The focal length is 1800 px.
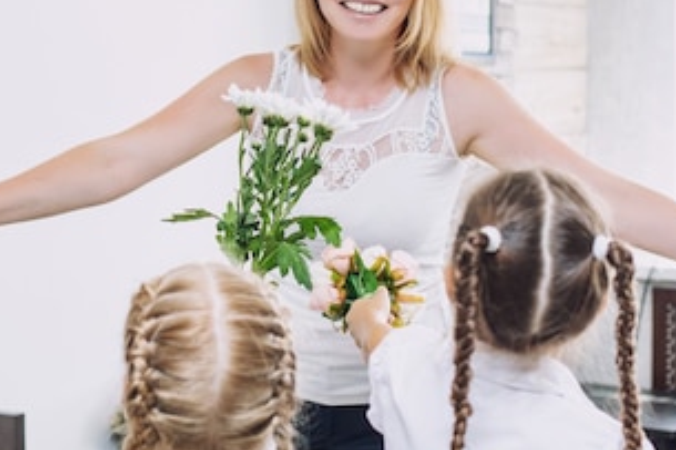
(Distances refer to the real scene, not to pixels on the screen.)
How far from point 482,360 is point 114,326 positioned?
2498mm

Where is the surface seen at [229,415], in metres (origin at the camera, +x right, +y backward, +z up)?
(-0.12, -1.97, -0.21)

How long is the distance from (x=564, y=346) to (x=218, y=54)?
2.79 m

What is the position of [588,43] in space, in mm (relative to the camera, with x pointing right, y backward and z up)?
(857, -6142, 622)

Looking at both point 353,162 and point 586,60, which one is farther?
point 586,60

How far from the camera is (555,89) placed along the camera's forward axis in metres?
5.95

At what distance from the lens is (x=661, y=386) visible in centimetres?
568

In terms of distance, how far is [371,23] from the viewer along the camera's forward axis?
2.79 metres

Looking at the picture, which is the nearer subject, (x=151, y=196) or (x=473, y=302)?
(x=473, y=302)

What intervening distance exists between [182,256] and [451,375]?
2.63 metres

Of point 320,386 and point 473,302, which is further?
point 320,386

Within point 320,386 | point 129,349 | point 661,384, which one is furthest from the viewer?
point 661,384

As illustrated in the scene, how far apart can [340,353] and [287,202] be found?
0.29 metres

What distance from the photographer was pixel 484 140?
2.81 metres

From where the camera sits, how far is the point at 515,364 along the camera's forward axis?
211cm

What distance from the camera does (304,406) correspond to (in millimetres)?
2661

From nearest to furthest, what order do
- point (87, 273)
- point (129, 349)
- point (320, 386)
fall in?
1. point (129, 349)
2. point (320, 386)
3. point (87, 273)

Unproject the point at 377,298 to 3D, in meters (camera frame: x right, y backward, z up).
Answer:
(0.05, -2.38, -0.10)

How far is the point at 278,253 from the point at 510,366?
430mm

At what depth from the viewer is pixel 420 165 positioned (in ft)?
9.13

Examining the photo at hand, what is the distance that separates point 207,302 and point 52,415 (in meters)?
2.47

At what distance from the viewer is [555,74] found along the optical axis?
5958 millimetres

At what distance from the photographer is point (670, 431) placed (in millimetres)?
4928
